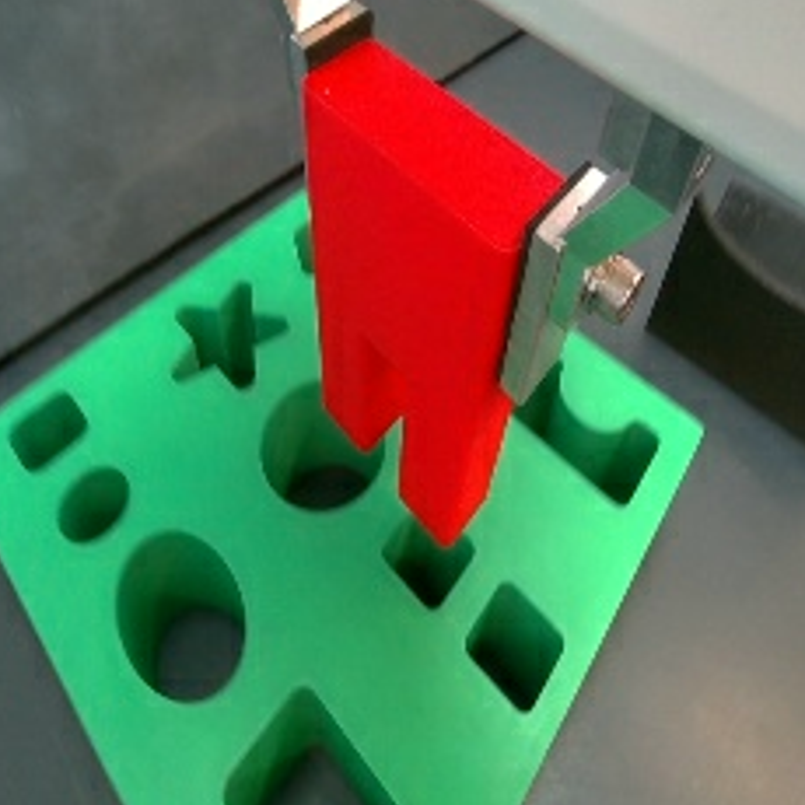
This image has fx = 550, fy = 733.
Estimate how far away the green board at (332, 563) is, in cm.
21.1
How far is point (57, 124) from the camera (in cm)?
32.5
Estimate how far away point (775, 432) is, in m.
0.300
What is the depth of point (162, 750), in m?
0.167
